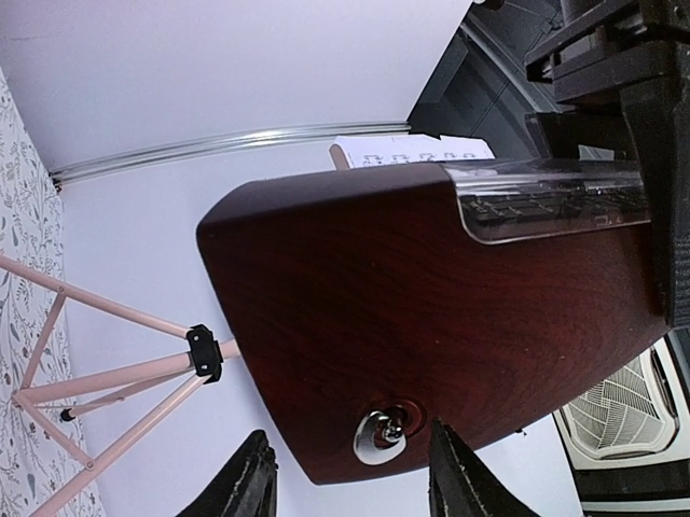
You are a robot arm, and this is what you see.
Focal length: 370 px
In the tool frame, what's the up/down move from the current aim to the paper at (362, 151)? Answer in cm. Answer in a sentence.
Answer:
It's 1.4 centimeters up.
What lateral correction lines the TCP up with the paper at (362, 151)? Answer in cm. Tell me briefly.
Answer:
Around 2.1 centimeters to the right.
